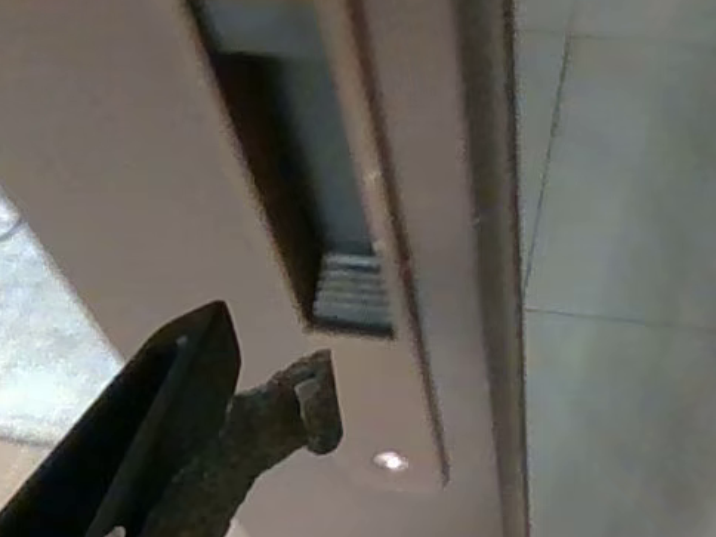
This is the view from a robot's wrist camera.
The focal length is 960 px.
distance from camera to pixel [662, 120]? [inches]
About 59.0 in from the camera.
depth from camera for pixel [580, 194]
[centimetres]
Maybe 145.9 cm.
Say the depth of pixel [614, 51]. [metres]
Somewhere near 1.589 m.
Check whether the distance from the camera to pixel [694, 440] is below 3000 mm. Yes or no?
Yes
